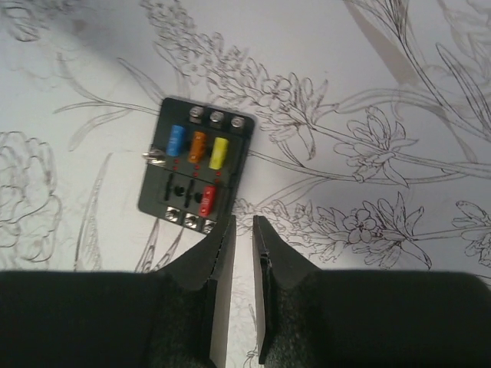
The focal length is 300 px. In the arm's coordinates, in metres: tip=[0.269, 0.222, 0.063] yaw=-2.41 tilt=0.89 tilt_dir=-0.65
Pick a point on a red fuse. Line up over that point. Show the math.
Red fuse: pixel (209, 195)
Spot straight below the gripper: (260, 211)
Gap right in the image ≈ -0.025 m
Gap up in the image ≈ 0.012 m
Image right, in the arm's axes = (cos(yaw), sin(yaw)) = (cos(-2.41), sin(-2.41)) = (-0.744, -0.668)
Image up, in the arm's axes = (-sin(yaw), cos(yaw)) = (0.668, -0.744)
Move = gap right × image right + gap up × image up = -0.025 × (-0.744, -0.668) + 0.012 × (0.668, -0.744) = (0.027, 0.008) m
Target = tip + move = (0.269, 0.222) + (0.027, 0.008) = (0.296, 0.230) m
Length of the move = √(0.027² + 0.008²) = 0.028 m
Lined up before moving (within 0.02 m)? 0.028 ≥ 0.02, so no
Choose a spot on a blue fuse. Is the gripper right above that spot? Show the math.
Blue fuse: pixel (178, 132)
Spot straight below the gripper: (260, 211)
Gap right in the image ≈ -0.045 m
Gap up in the image ≈ 0.051 m
Image right, in the arm's axes = (cos(yaw), sin(yaw)) = (cos(-2.41), sin(-2.41)) = (-0.744, -0.668)
Image up, in the arm's axes = (-sin(yaw), cos(yaw)) = (0.668, -0.744)
Move = gap right × image right + gap up × image up = -0.045 × (-0.744, -0.668) + 0.051 × (0.668, -0.744) = (0.068, -0.008) m
Target = tip + move = (0.269, 0.222) + (0.068, -0.008) = (0.337, 0.214) m
Length of the move = √(0.068² + (-0.008)²) = 0.068 m
Lined up (within 0.02 m)? 0.068 ≥ 0.02, so no
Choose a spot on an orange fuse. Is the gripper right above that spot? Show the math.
Orange fuse: pixel (198, 146)
Spot straight below the gripper: (260, 211)
Gap right in the image ≈ -0.032 m
Gap up in the image ≈ 0.042 m
Image right, in the arm's axes = (cos(yaw), sin(yaw)) = (cos(-2.41), sin(-2.41)) = (-0.744, -0.668)
Image up, in the arm's axes = (-sin(yaw), cos(yaw)) = (0.668, -0.744)
Move = gap right × image right + gap up × image up = -0.032 × (-0.744, -0.668) + 0.042 × (0.668, -0.744) = (0.052, -0.010) m
Target = tip + move = (0.269, 0.222) + (0.052, -0.010) = (0.321, 0.212) m
Length of the move = √(0.052² + (-0.010)²) = 0.053 m
Lined up (within 0.02 m)? 0.053 ≥ 0.02, so no
